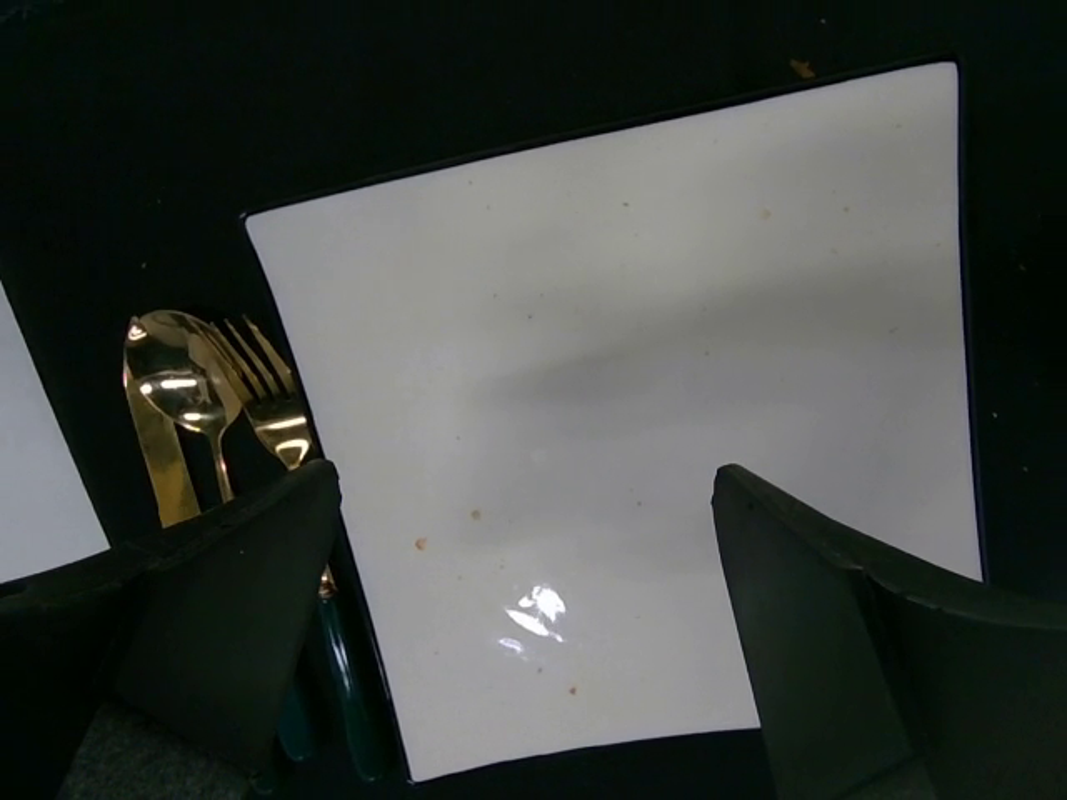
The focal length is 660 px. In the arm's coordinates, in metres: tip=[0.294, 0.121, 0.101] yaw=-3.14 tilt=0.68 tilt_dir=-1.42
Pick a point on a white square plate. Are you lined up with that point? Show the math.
White square plate: pixel (634, 367)
Spot straight below the gripper: (558, 409)
Offset right in the picture ≈ 0.025 m
Offset up in the picture ≈ 0.014 m
Picture right, in the arm's axes = (cos(yaw), sin(yaw)) = (cos(-3.14), sin(-3.14)) = (-1.000, -0.002)
Picture up, in the arm's axes = (-sin(yaw), cos(yaw)) = (0.002, -1.000)
Move = offset right * picture right + offset up * picture up = 0.025 * (-1.000, -0.002) + 0.014 * (0.002, -1.000) = (-0.025, -0.014) m
New position = tip + move = (0.294, 0.121) + (-0.025, -0.014) = (0.269, 0.107) m
Distance to move = sqrt((-0.025)^2 + (-0.014)^2) = 0.029 m
Lined up (within 0.02 m)? 0.029 >= 0.02, so no
